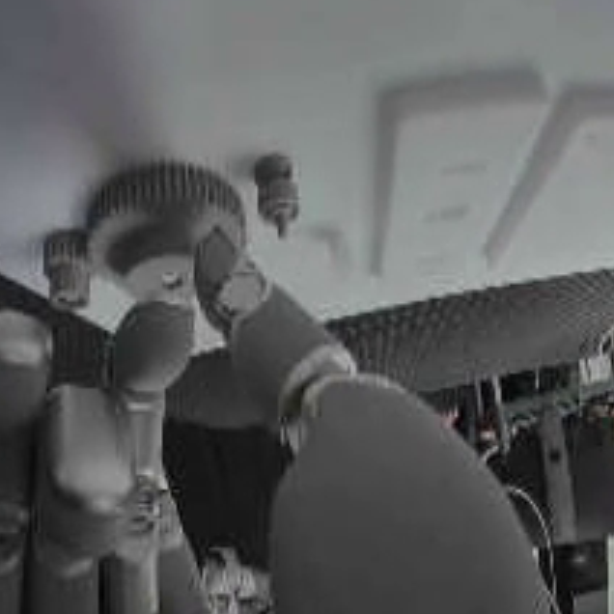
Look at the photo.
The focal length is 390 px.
From the spot at pixel (117, 236) to the gear seen at (157, 215) it is 0.7 in.
From the spot at pixel (351, 207) to the spot at pixel (328, 120) it is 1.8 in.
From the spot at pixel (192, 152) to the spot at pixel (285, 201) it is 1.2 in.
From the spot at pixel (244, 99) to the spot at pixel (13, 233) it is 3.8 in.
Along the camera's viewing axis, the spot at pixel (192, 152) is 4.7 in out.
The gear seen at (157, 215) lies at roughly 4.7 in from the camera.
